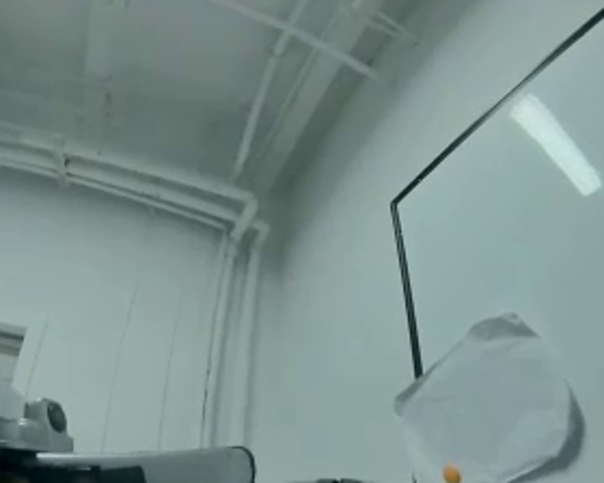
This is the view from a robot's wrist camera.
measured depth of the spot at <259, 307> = 236.2 cm
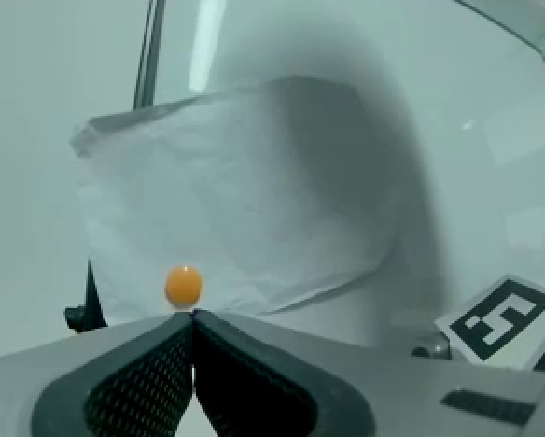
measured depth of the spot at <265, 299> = 24.8 cm
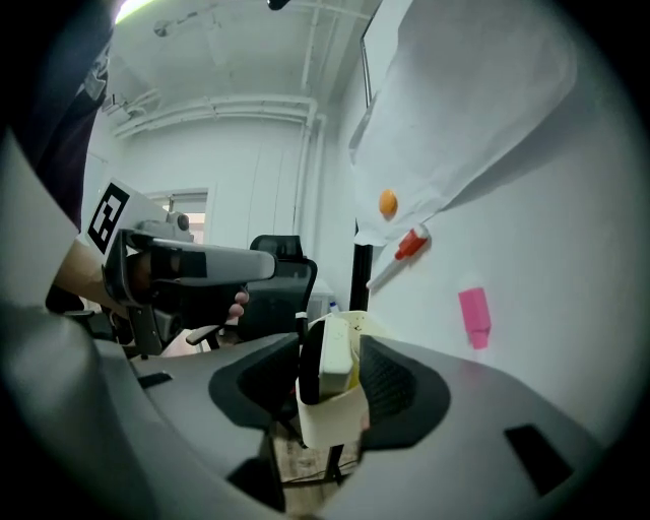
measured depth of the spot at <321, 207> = 186.7 cm
